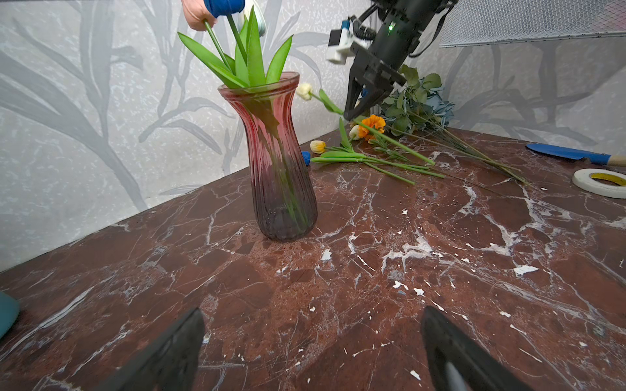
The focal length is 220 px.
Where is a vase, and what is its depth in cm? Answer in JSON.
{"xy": [283, 196], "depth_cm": 31.7}
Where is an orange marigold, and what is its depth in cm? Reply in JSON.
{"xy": [375, 121], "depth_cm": 59.8}
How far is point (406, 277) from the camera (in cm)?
27.8
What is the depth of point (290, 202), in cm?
32.2
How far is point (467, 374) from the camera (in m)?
0.067
